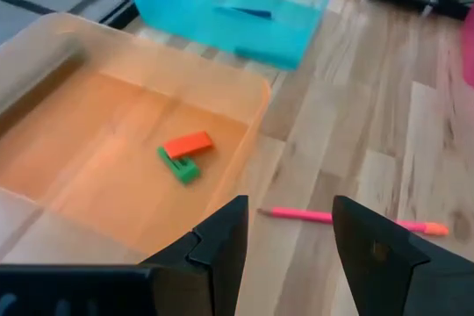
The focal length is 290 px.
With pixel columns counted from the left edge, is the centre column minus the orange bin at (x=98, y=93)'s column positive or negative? positive
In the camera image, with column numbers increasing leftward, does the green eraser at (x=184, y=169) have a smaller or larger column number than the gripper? larger
